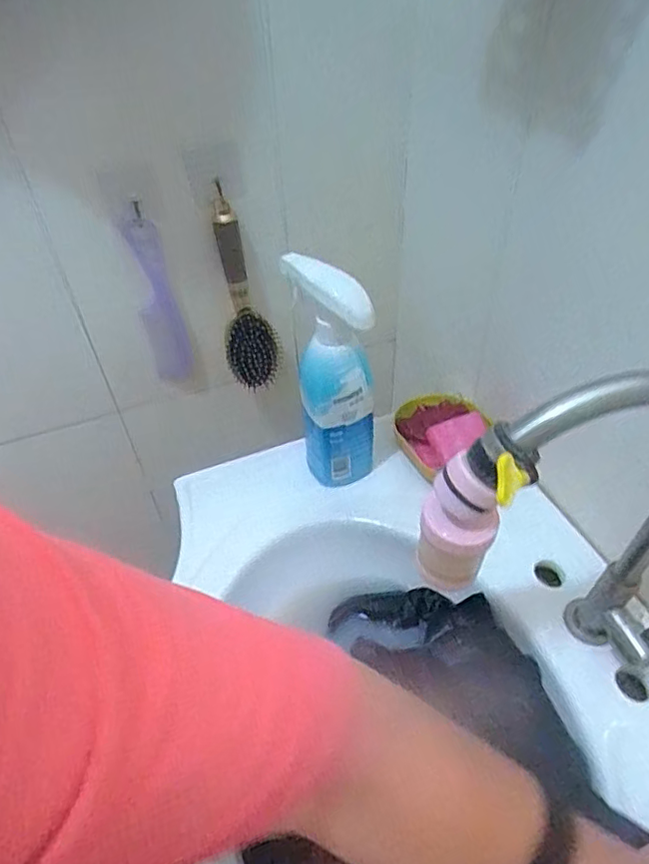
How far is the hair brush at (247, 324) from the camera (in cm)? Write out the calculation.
Edges: (216, 177), (237, 382)
Physical size across the line of sight ≈ 24.3 cm
Size in the image = √((237 - 216)² + (382 - 177)²) = 206 px
Focal length ≈ 570 px
Depth = focal length × physical size / size in the image = 570 × 24.3 / 206 = 67.2 cm
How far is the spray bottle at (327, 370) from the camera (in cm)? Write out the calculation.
Edges: (317, 259), (346, 486)
Physical size across the line of sight ≈ 22.3 cm
Size in the image = √((346 - 317)² + (486 - 259)²) = 229 px
Depth = focal length × physical size / size in the image = 570 × 22.3 / 229 = 55.5 cm
